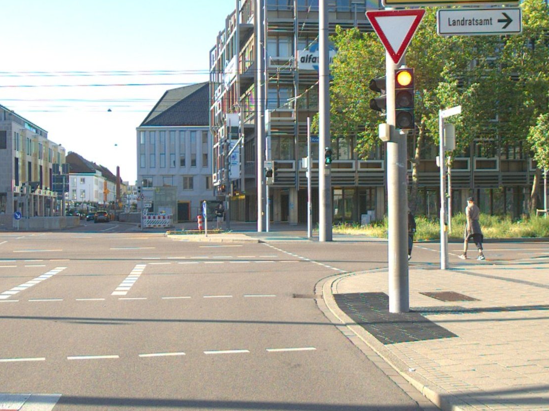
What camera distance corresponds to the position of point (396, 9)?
1134 cm

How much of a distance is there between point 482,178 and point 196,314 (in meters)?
61.6

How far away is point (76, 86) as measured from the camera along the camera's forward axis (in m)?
36.1

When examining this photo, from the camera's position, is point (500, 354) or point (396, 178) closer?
point (500, 354)

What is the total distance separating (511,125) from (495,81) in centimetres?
370

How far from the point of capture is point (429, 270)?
18.4 m

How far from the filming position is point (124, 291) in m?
13.8

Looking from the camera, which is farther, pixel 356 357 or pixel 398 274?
pixel 398 274

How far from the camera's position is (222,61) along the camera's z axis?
79477mm

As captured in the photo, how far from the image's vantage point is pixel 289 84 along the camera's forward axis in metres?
67.2

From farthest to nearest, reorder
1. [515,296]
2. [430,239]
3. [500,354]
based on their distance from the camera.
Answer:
[430,239], [515,296], [500,354]

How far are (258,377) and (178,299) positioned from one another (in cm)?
581

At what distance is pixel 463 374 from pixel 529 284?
7824 mm

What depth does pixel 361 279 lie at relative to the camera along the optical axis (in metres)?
16.2

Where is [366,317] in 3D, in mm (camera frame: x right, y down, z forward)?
(1229, 1441, 10933)

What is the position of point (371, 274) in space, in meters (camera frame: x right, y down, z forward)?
(2.09, 1.41, 17.53)

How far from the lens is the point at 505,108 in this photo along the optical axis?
59780 millimetres

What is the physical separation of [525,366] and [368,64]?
5045cm

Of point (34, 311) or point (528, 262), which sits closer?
point (34, 311)

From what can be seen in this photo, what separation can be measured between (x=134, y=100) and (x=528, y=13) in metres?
24.5

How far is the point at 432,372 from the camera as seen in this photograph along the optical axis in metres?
7.33

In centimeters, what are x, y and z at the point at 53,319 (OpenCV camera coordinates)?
(-288, 143, 1035)

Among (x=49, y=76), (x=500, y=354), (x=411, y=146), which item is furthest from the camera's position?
(x=411, y=146)
